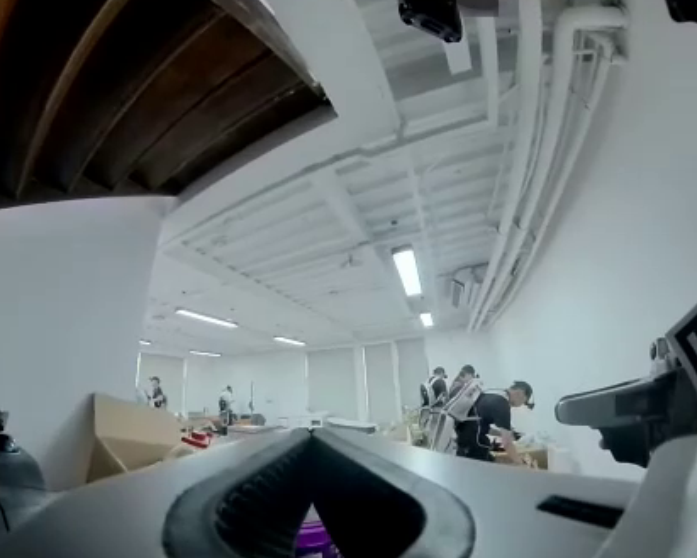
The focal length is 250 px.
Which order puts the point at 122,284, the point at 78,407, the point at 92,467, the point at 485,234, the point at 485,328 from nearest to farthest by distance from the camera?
the point at 92,467 < the point at 78,407 < the point at 122,284 < the point at 485,234 < the point at 485,328

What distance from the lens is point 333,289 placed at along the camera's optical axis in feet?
12.394

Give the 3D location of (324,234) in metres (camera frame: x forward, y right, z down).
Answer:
(2.484, -0.226, -0.433)

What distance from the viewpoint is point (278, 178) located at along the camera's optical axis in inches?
56.72

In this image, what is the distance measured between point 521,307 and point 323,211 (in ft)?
9.445

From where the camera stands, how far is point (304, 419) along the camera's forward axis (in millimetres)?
4905

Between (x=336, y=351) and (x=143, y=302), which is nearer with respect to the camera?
(x=143, y=302)

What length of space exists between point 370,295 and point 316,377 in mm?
2447

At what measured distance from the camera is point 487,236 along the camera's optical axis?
2.780m

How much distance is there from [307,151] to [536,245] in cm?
205.4

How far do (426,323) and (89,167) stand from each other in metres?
4.930

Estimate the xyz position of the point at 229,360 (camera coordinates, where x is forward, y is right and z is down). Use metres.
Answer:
(5.106, -2.620, 1.803)

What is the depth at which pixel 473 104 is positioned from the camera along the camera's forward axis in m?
1.131

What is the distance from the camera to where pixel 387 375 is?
5.050m

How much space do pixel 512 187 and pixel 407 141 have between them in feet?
2.566

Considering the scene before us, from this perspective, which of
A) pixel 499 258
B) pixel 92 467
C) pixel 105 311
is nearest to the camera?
pixel 92 467

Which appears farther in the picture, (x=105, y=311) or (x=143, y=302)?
(x=143, y=302)

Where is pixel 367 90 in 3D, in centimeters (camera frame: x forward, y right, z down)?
(101.9, 10.3, -83.0)

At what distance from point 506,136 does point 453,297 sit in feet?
8.907

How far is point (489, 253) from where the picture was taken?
3136mm

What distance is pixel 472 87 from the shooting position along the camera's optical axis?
1049 millimetres

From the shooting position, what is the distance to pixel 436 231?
2622 millimetres

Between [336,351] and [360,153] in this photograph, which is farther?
[336,351]
